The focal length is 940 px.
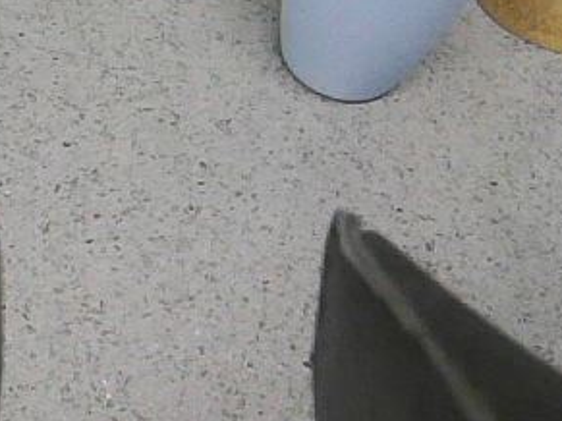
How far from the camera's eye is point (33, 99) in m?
0.36

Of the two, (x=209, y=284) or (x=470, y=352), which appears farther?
(x=209, y=284)

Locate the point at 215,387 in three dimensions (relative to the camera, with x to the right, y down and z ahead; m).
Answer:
(-0.022, 0.056, 0.318)

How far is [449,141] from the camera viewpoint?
40.6cm

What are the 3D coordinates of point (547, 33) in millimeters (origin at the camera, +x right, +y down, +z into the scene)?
(122, -82, 449)

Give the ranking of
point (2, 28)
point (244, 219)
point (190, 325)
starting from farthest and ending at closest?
1. point (2, 28)
2. point (244, 219)
3. point (190, 325)

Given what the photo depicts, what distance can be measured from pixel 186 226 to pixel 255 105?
6.9cm

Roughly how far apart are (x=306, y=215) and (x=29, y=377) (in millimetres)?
120

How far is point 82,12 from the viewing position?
398 mm

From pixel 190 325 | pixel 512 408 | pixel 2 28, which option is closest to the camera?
pixel 512 408

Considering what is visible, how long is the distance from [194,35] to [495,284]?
15.7cm

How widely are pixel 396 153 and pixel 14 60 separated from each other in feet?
0.53

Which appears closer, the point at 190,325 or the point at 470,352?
the point at 470,352

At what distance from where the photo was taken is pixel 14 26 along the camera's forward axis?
0.38 m

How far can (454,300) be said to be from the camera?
0.10 m

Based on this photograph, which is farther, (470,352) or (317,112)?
(317,112)

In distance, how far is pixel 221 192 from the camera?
1.188 ft

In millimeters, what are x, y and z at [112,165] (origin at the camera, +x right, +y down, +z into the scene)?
(-63, -17, 356)

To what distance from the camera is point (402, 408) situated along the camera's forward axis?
0.320ft

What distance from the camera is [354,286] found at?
0.11 m

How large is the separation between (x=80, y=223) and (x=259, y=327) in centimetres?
7.3

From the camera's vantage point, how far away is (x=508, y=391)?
85mm

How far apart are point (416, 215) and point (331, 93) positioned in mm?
61
